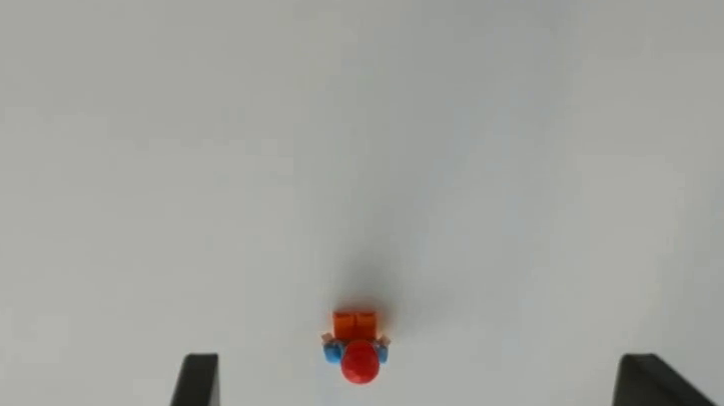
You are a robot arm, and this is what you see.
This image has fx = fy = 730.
A grasp on the small toy at (354, 347) requires a jaw opening of about 21 millimeters.
In this image, the depth of the small toy at (354, 347) is roughly 234 millimeters.
